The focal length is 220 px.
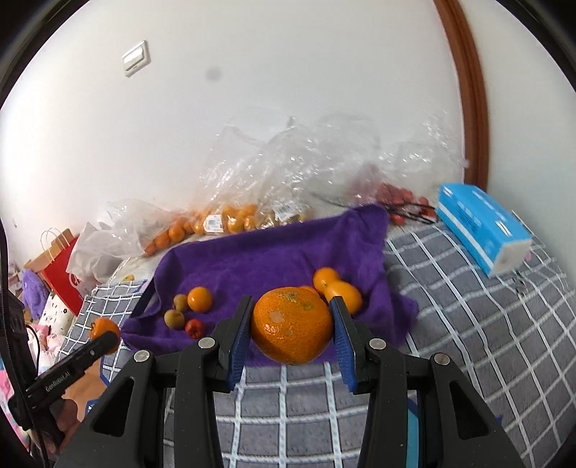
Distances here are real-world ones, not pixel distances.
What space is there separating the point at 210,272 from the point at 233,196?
0.584ft

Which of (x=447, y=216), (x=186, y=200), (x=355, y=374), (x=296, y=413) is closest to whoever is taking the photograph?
(x=355, y=374)

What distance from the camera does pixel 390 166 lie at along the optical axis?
401mm

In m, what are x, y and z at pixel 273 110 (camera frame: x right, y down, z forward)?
(-0.041, -0.290, 0.414)

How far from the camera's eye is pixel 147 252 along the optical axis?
44.6 centimetres

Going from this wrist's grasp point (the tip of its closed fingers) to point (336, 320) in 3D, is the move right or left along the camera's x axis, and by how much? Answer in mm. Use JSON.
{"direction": "right", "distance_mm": 19}

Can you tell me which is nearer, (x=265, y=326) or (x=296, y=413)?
(x=265, y=326)

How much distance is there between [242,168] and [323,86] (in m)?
0.251

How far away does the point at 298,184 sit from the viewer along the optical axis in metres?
0.367

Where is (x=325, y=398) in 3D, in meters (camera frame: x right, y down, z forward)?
(0.029, 0.132, 0.158)

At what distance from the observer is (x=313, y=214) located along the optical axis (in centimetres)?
39.5

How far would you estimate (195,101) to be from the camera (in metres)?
0.395

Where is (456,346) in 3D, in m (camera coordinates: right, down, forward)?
(0.150, 0.092, 0.145)

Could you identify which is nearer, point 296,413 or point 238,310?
point 238,310

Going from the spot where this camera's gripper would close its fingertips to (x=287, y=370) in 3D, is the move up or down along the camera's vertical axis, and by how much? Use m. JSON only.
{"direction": "down", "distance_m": 0.085}

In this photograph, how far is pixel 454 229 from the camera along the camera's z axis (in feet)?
0.869

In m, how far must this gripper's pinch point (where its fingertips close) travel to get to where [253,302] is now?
0.029

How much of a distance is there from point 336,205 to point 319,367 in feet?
0.907

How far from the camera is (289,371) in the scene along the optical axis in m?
0.190

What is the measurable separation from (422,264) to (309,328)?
0.231 meters

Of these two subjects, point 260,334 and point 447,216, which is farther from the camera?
point 447,216

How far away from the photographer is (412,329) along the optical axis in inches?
7.40

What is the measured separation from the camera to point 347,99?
390 millimetres

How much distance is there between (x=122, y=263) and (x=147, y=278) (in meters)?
0.196

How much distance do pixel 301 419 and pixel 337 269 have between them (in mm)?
187

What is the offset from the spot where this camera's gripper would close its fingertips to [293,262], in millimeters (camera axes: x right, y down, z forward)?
(1, -12, 191)

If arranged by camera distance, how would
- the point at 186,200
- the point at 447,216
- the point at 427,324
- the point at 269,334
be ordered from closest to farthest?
the point at 269,334 → the point at 427,324 → the point at 447,216 → the point at 186,200
